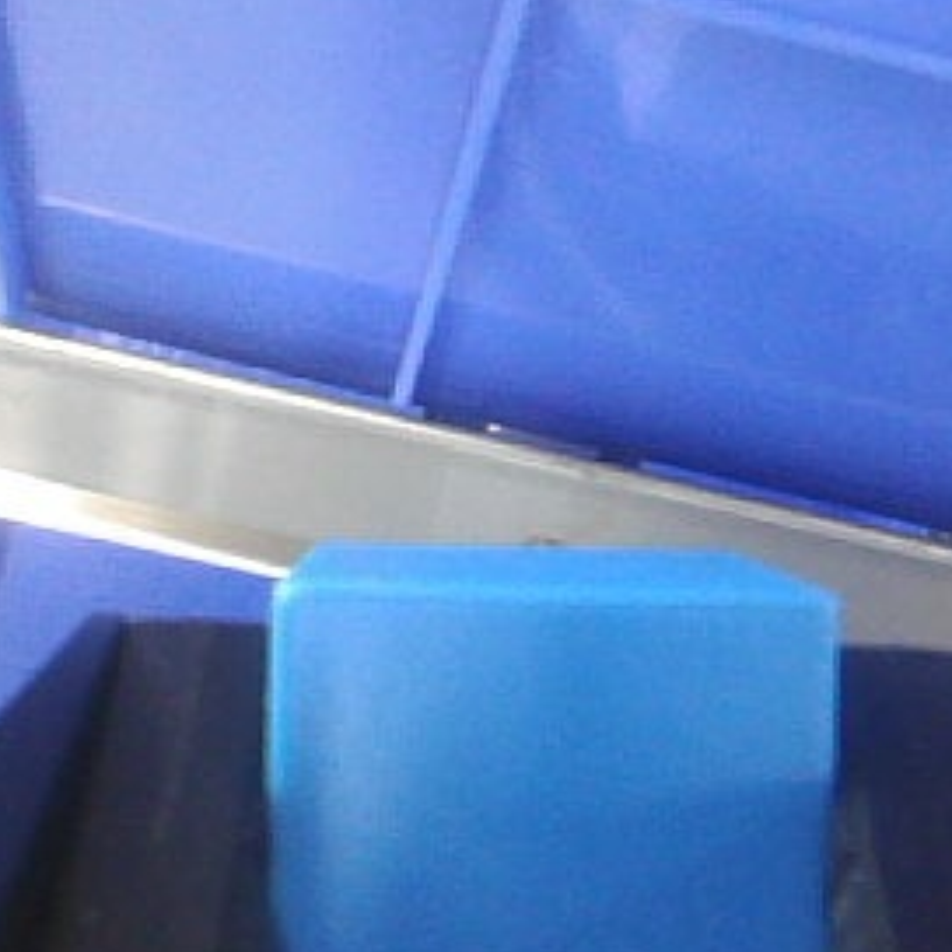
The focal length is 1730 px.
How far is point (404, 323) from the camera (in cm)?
28.5
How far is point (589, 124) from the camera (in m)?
0.218
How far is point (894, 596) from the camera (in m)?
0.294
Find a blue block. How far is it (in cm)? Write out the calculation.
Position in the image: (551, 764)
Edge pixels: (276, 850), (825, 859)
Apparent size = √((825 - 276)² + (859 - 850)²) = 549 px
Actual size ≈ 3.2 cm
Depth = focal length · actual size / apparent size = 1730 · 3.2 / 549 = 10.1 cm
